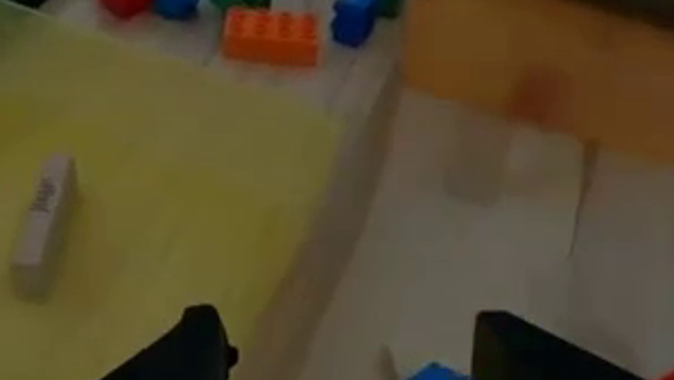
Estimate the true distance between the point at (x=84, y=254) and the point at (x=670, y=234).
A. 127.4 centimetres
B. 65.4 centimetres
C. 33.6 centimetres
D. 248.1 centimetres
C.
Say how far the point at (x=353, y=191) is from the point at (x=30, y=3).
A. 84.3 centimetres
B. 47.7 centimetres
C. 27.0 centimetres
C.
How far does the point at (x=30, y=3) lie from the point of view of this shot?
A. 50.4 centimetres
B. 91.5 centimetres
A.
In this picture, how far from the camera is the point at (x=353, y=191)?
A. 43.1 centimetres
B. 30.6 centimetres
A.
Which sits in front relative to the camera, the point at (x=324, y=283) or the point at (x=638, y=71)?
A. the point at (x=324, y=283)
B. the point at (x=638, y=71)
A.
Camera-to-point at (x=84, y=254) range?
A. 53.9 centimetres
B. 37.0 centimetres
B.
